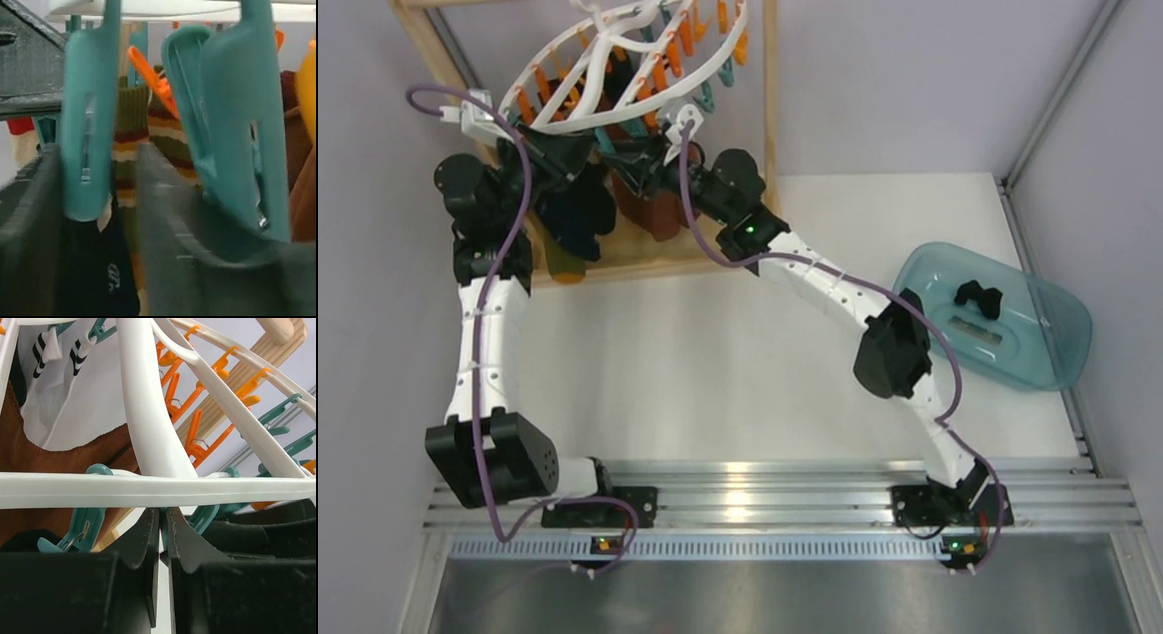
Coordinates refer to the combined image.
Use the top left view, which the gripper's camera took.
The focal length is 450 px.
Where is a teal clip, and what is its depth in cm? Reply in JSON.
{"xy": [89, 89], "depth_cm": 12.2}
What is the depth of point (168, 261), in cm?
7.3
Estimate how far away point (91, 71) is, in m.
0.121
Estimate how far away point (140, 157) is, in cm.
12.9
